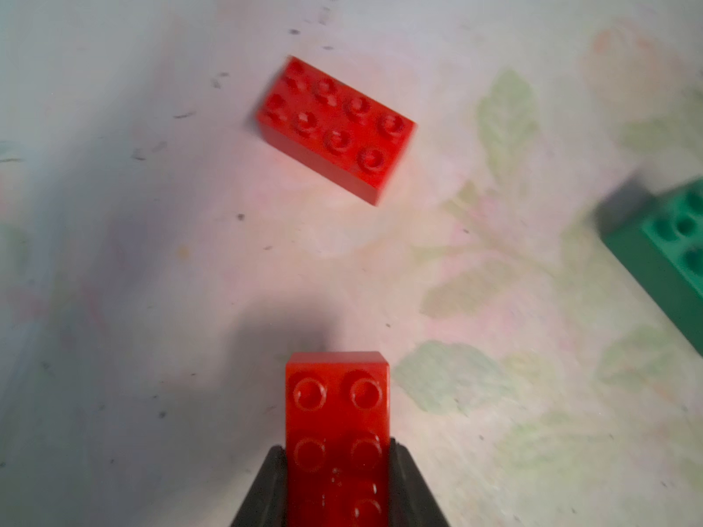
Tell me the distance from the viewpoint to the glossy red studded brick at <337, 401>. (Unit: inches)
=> 3.2 in
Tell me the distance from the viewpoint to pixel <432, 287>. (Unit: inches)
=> 5.3 in
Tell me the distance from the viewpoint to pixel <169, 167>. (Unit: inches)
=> 5.6 in
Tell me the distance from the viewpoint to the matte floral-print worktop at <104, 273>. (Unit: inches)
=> 5.3 in
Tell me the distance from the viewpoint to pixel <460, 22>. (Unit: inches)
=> 6.0 in
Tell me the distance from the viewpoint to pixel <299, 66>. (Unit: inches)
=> 5.1 in
